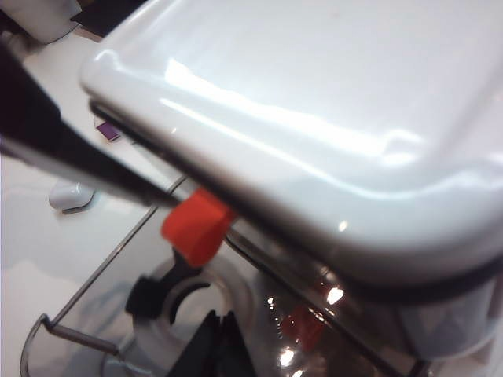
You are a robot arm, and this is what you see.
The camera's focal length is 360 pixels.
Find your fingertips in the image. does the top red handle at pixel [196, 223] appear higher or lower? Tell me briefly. The top red handle at pixel [196, 223] is higher in the image.
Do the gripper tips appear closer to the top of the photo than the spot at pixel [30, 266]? No.
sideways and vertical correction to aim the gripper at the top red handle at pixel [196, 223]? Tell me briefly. Move 0.8 centimetres to the left and 2.1 centimetres up.
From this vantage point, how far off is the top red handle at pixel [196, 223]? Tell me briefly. I'd say 9.9 centimetres.
